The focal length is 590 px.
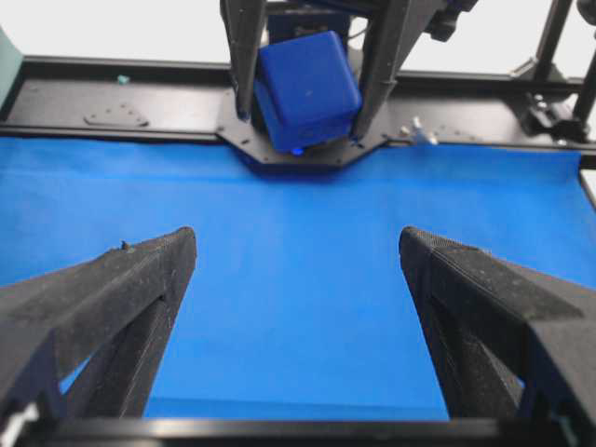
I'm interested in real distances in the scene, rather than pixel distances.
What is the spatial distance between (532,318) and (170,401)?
15.27 inches

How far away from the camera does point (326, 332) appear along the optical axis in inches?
19.33

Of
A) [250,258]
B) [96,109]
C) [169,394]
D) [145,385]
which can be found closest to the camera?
[145,385]

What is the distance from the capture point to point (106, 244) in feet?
1.827

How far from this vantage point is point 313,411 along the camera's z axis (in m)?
0.439

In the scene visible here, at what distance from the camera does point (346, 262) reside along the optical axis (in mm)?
550

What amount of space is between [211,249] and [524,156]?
1.158 feet

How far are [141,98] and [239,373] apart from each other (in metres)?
0.427

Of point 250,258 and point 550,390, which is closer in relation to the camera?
point 550,390

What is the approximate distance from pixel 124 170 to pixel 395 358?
0.347 metres

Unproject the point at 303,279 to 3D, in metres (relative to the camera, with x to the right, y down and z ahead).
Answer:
(0.014, 0.054, 0.532)

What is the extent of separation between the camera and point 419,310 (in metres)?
0.149

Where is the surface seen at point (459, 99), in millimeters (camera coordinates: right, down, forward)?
(224, -157, 773)

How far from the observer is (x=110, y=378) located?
12.9cm

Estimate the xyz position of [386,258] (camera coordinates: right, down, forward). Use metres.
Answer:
(0.093, 0.036, 0.555)

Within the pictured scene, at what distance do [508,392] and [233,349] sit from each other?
370 millimetres

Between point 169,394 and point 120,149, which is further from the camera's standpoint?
point 120,149

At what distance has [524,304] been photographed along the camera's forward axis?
0.328 ft

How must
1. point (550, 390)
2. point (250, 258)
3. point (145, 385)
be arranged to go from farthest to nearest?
point (250, 258) > point (145, 385) > point (550, 390)

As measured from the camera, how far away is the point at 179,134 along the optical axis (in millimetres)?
667

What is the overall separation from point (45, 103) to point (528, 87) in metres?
0.625

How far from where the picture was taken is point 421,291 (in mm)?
148
